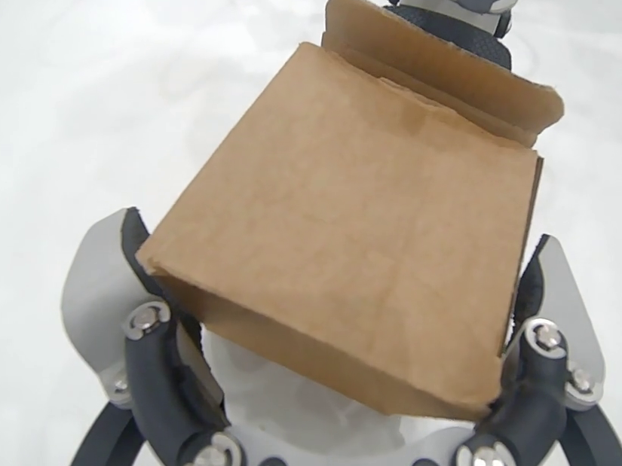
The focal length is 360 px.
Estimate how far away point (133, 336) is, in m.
0.07
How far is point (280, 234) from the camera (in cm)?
8.1
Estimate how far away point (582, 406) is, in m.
0.07
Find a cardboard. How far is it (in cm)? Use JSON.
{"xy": [349, 236], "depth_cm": 8.5}
